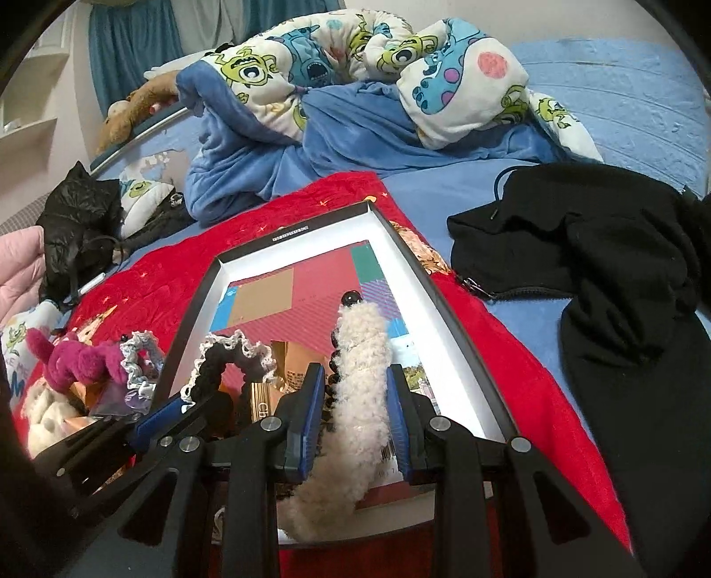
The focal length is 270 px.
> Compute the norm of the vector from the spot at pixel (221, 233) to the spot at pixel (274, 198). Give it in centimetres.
Best guess: 19.0 cm.
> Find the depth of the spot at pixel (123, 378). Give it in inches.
Depth: 6.8 in.
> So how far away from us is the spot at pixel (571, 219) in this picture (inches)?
It's 7.4 in away.
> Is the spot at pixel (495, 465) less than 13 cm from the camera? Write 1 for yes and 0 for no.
1
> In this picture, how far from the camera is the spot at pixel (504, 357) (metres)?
The camera is 0.148 m from the spot at pixel (504, 357).
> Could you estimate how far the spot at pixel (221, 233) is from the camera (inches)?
Around 20.4 in.
